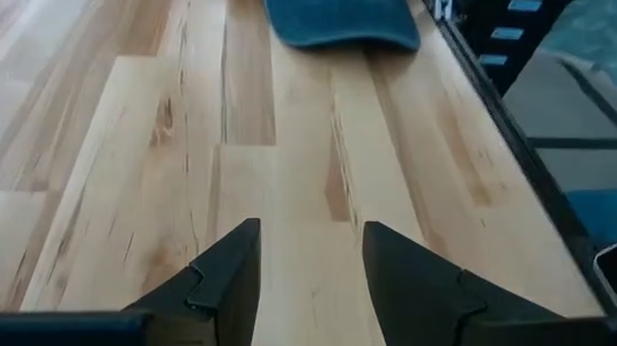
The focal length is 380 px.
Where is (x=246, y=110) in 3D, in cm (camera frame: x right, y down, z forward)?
(-4.9, -4.9, 29.1)

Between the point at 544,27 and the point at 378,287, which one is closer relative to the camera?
the point at 378,287

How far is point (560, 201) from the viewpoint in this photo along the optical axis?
0.273m

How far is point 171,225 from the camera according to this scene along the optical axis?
21.7 centimetres

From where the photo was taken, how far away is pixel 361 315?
20.0cm

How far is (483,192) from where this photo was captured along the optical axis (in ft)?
0.884

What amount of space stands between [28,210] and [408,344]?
8.96 inches

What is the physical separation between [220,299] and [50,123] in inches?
10.26

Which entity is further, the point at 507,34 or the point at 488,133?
the point at 507,34

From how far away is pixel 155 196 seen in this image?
22.9cm

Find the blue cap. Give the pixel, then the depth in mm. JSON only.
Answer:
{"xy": [336, 6], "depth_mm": 339}

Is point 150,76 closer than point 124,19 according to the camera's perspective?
Yes

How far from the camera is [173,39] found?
0.339 metres

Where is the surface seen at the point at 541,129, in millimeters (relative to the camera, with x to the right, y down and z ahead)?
(1113, -208, 1848)

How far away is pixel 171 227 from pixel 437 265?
0.175 metres

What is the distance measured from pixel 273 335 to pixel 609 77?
274.3 cm

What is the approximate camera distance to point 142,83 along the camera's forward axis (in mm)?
294

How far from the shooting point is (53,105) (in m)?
0.265
